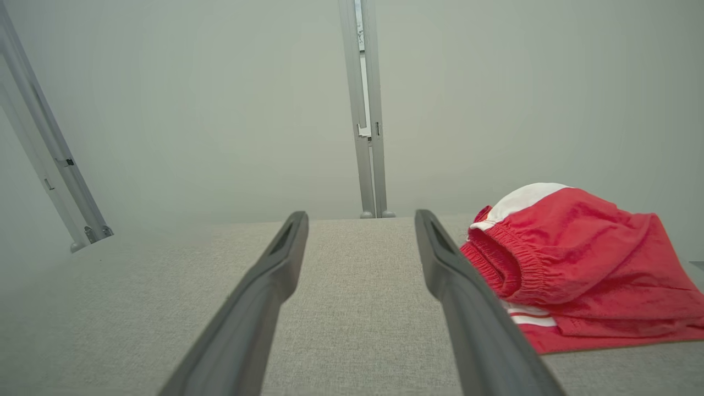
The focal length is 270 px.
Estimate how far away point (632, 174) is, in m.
0.667
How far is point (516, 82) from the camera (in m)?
0.625
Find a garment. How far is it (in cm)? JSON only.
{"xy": [573, 257], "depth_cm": 23.8}
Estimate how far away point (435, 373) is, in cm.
23.0
